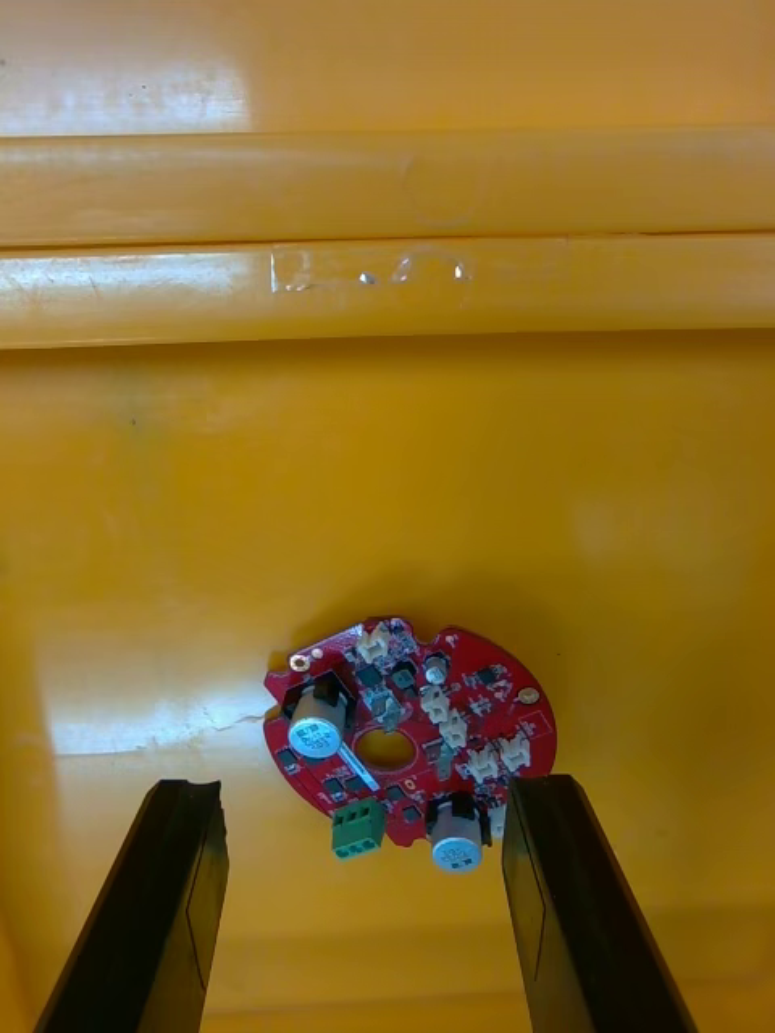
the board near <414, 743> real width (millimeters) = 92
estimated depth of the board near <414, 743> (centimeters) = 20
